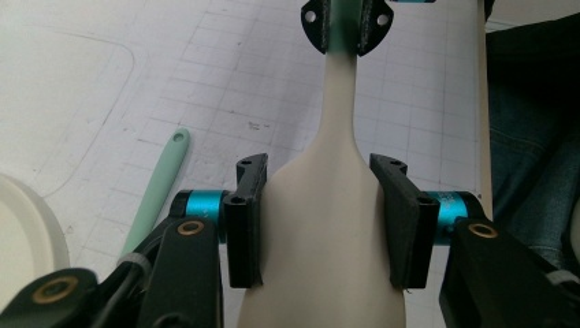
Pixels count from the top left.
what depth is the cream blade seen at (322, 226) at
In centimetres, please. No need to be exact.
8 cm
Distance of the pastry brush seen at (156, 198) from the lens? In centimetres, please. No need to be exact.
19 cm
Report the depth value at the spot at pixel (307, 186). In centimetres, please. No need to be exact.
8 cm
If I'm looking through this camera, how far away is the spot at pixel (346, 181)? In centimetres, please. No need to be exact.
8 cm
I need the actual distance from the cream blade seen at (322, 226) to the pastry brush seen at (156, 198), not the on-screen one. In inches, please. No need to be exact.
6 in
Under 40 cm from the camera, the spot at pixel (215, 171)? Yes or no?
yes
